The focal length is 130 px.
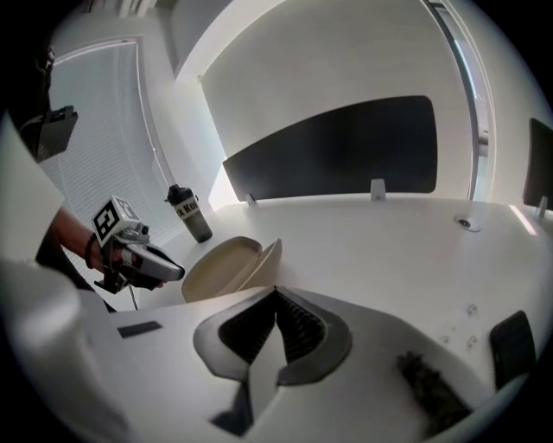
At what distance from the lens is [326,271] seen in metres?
0.19

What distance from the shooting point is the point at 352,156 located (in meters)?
0.30

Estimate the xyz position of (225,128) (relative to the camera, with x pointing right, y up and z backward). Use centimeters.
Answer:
(-33.7, 58.3, -69.8)

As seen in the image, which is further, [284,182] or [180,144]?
[180,144]

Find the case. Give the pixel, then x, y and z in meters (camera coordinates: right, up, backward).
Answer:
(227, 265), at (-0.099, -0.089, -0.240)

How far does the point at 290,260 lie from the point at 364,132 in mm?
344

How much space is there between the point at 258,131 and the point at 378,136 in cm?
56.4

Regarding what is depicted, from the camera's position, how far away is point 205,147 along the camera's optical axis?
748mm

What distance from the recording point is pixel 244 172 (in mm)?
557

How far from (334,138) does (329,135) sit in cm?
1.6

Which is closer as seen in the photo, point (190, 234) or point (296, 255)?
point (296, 255)

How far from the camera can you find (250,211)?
559 mm

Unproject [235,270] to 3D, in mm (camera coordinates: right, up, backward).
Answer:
(-80, -95, -230)

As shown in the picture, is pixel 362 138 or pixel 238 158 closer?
pixel 362 138

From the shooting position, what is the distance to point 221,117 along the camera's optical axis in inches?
26.08

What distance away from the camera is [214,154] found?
80.3 centimetres

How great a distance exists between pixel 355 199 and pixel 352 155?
0.418 ft

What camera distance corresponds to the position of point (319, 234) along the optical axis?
27.3 centimetres
